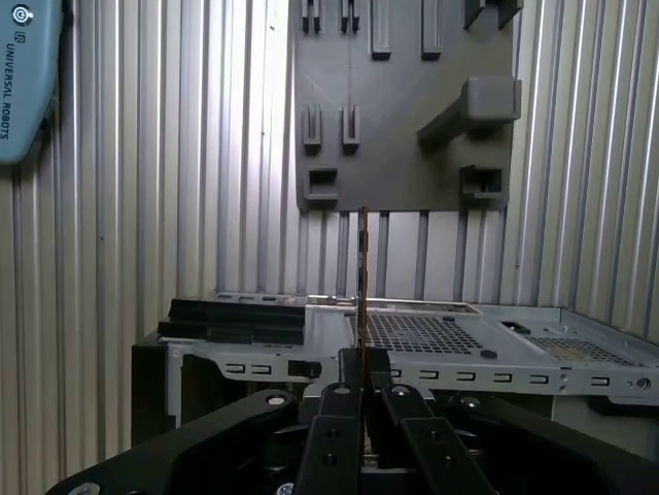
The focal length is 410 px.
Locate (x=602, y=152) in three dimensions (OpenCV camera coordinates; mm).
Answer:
(268, -98, 395)

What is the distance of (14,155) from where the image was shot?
1.133 feet

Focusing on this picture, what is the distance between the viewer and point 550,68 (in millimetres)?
387

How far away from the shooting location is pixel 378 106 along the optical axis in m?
0.38

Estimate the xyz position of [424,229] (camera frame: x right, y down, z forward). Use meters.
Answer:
(0.093, -0.022, 0.400)

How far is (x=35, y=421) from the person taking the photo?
1.344ft

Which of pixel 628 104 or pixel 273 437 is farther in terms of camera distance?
pixel 628 104

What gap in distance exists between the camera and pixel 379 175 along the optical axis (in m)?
0.39

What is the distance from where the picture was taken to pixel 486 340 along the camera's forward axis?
28.3 centimetres

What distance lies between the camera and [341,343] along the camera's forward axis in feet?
0.86

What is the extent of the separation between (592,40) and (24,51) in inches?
20.04

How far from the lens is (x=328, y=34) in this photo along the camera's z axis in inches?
14.65

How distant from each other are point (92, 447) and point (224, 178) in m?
0.31

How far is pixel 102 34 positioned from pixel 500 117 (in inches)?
14.19

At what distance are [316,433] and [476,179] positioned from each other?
33.4 centimetres

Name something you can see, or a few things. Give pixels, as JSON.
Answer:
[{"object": "ram", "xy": [363, 269]}]

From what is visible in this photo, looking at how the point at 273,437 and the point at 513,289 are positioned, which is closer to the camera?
the point at 273,437
